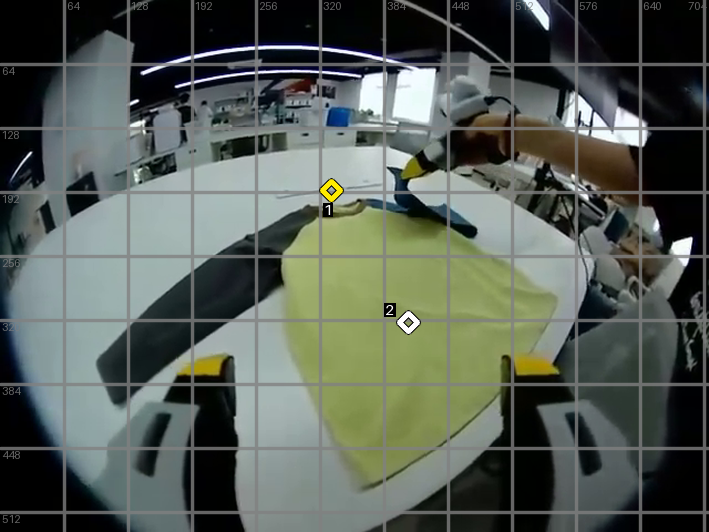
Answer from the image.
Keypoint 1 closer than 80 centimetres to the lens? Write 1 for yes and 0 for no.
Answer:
1
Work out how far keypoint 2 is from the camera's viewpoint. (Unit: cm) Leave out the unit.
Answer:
25.6
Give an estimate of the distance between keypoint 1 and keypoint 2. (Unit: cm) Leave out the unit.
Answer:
43.2
